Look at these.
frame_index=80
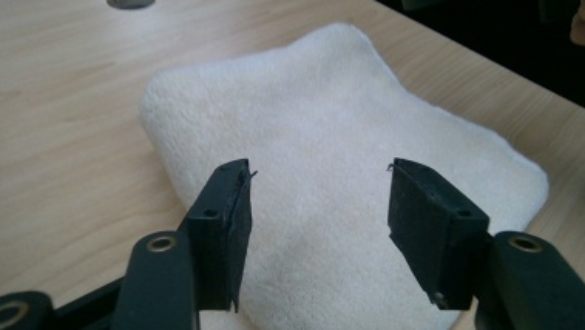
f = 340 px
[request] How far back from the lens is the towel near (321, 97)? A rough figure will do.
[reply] Around 211 mm
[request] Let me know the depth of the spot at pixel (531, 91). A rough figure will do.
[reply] Around 317 mm
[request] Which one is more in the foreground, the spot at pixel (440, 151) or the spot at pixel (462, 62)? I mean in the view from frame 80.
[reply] The spot at pixel (440, 151)
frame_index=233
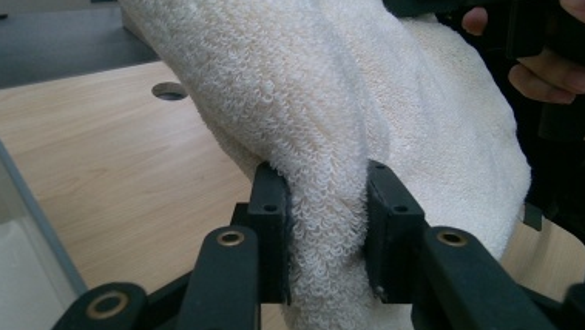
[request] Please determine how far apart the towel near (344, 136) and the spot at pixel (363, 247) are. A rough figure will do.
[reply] Around 29 mm
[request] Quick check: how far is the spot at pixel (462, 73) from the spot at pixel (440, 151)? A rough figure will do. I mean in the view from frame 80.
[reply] Around 166 mm
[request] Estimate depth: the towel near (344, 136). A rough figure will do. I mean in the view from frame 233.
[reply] Around 88 mm
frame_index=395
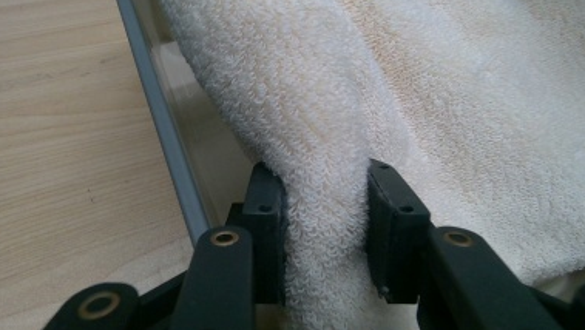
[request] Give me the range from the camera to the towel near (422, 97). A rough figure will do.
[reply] Around 132 mm
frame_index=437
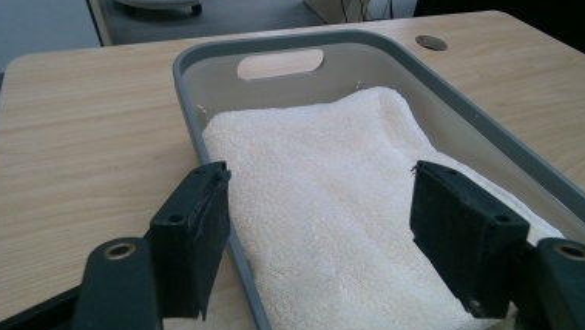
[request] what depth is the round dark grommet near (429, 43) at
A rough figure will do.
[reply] Around 510 mm
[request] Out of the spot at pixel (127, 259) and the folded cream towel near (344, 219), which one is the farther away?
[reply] The folded cream towel near (344, 219)
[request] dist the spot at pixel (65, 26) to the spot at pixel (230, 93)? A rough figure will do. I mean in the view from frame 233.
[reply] Around 2100 mm
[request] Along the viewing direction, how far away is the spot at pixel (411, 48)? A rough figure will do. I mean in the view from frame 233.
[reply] Around 163 mm
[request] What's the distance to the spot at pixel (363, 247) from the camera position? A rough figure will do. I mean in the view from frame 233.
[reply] Around 87 mm
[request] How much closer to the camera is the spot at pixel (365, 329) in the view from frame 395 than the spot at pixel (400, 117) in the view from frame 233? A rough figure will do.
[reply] 50 mm
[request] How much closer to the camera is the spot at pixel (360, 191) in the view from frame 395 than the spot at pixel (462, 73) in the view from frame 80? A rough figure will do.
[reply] 244 mm
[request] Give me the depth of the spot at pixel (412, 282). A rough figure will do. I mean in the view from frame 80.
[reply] Around 144 mm
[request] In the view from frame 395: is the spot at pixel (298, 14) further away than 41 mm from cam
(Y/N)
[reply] Y
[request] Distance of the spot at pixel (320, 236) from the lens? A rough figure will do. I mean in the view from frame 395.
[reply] Around 78 mm
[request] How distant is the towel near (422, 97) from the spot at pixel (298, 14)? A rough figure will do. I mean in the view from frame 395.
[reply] Around 69 mm
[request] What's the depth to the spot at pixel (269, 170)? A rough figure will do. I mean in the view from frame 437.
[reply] Around 204 mm
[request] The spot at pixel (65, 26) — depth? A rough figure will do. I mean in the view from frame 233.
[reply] Around 1687 mm
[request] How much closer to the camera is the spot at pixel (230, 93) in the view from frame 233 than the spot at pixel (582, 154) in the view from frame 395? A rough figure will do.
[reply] 81 mm
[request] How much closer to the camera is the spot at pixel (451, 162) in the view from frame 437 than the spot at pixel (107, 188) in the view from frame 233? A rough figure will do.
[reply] 73 mm
